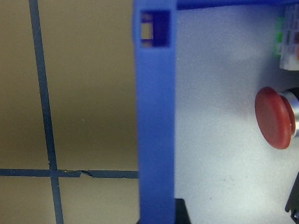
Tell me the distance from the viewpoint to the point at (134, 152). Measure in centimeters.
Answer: 36.2
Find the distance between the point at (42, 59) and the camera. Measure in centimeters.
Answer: 34.6
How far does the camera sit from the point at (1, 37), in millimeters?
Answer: 345
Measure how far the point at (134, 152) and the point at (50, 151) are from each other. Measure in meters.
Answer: 0.107
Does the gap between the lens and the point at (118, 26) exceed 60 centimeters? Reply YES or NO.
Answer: NO
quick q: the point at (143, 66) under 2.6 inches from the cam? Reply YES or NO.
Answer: NO
